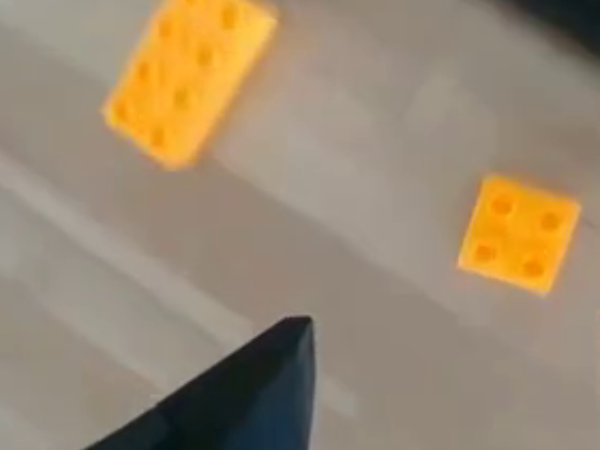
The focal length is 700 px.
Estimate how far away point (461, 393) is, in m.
0.267
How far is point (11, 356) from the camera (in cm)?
29.2
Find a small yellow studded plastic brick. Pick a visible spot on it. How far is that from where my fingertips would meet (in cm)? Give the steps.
Where the fingertips would meet: pixel (459, 350), depth ≈ 10.9 cm
Small yellow studded plastic brick: pixel (211, 26), depth ≈ 24.2 cm
Forward = object depth − fingertip depth = 24.2 − 10.9 = 13.3 cm
Right of the fingertips ≈ -7.3 cm
Down from the fingertips ≈ -8.9 cm
Distance = √(forward² + right² + down²) = √(13.3² + (-7.3)² + (-8.9)²) = 17.6 cm
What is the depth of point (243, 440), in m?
0.073
